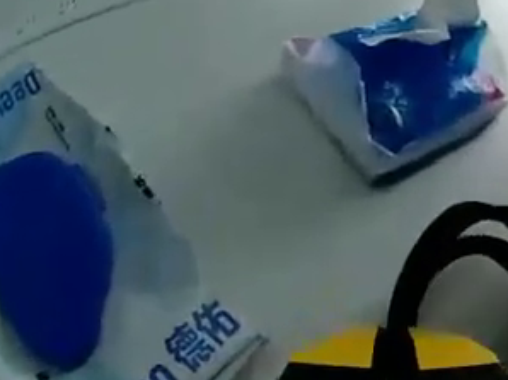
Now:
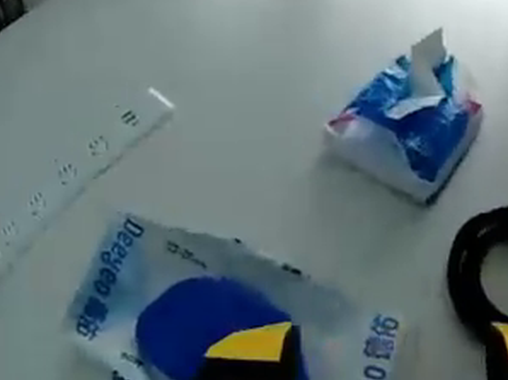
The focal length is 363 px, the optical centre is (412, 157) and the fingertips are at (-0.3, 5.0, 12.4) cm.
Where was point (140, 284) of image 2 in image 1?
[9, 143]
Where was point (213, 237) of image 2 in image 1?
[89, 117]
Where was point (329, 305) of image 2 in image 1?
[163, 254]
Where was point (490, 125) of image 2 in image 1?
out of view
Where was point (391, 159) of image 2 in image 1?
[348, 104]
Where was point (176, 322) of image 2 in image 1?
[10, 196]
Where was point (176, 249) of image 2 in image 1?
[52, 118]
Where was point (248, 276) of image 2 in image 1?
[100, 177]
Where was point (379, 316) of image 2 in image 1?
[215, 303]
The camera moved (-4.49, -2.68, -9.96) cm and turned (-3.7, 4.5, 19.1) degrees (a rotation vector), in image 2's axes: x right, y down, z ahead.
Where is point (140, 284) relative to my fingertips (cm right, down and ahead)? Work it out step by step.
Match in image 1: (9, 143)
Lens distortion: too large to triangulate
Depth by eye: about 19.1 cm
Right of the camera: about -19.3 cm
Down from the camera: about 9.0 cm
From the fingertips = (right, down, depth) - fingertips = (-19.3, 9.0, 19.1) - (-0.3, 5.0, 12.4) = (-19.0, 4.0, 6.7) cm
Between the fingers? no
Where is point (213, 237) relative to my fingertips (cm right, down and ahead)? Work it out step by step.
Match in image 1: (89, 117)
Lens distortion: too large to triangulate
Depth by eye: about 22.9 cm
Right of the camera: about -14.3 cm
Down from the camera: about 5.8 cm
From the fingertips = (right, down, depth) - fingertips = (-14.3, 5.8, 22.9) - (-0.3, 5.0, 12.4) = (-14.0, 0.8, 10.5) cm
Between the fingers? no
